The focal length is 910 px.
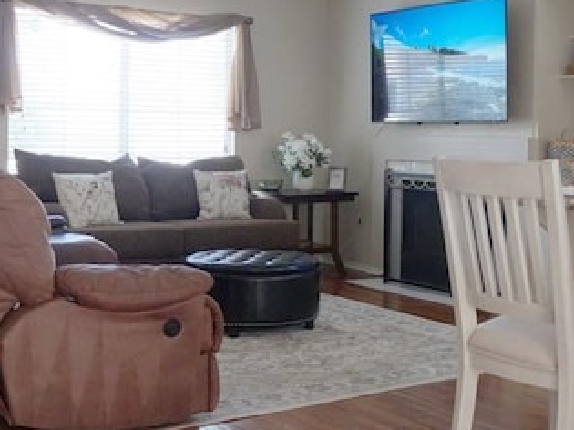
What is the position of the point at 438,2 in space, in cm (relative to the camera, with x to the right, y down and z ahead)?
(120, -169, 710)

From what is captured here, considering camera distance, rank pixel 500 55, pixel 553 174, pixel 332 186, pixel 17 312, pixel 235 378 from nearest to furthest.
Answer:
pixel 553 174
pixel 17 312
pixel 235 378
pixel 500 55
pixel 332 186

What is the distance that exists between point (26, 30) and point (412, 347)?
3.92 meters

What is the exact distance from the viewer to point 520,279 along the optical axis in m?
2.36

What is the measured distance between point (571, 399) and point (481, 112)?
454cm

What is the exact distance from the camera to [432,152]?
285 inches

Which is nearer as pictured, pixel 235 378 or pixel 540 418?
pixel 540 418

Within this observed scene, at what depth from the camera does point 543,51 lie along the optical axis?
6166 mm

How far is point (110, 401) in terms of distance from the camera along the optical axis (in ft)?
11.3

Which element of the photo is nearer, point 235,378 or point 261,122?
point 235,378

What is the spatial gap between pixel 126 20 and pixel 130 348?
4.34 metres

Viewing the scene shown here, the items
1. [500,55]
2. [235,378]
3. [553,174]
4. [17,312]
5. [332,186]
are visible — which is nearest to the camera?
[553,174]

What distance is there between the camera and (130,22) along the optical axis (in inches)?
285

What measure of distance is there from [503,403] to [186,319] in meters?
1.45

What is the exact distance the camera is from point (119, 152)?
7.45 metres

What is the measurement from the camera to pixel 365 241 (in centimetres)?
798

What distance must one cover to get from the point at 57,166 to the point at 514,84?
3342 millimetres

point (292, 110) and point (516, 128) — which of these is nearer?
point (516, 128)

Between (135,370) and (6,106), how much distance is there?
12.9 feet

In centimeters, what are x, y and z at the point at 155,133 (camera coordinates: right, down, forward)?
(-108, -67, 761)

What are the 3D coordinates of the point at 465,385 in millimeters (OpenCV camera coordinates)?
(503, 479, 2554)

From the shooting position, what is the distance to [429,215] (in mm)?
6985

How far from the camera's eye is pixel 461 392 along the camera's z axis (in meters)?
2.55
